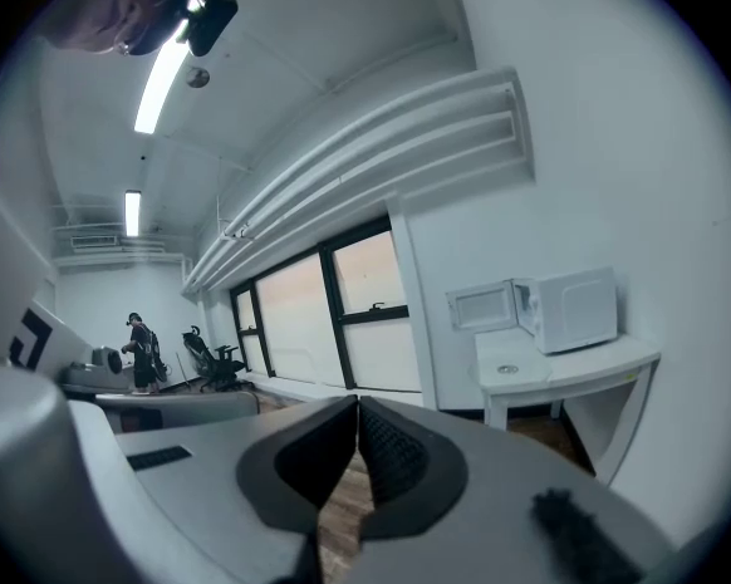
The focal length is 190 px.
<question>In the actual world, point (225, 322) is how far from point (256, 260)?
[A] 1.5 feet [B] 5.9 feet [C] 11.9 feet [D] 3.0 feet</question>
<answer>[B] 5.9 feet</answer>
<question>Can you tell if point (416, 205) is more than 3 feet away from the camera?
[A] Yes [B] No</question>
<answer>[A] Yes</answer>
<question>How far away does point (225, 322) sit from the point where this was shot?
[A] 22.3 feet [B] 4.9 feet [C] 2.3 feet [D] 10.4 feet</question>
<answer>[D] 10.4 feet</answer>
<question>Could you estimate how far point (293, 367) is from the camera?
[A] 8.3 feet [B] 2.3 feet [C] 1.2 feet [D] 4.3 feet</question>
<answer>[A] 8.3 feet</answer>
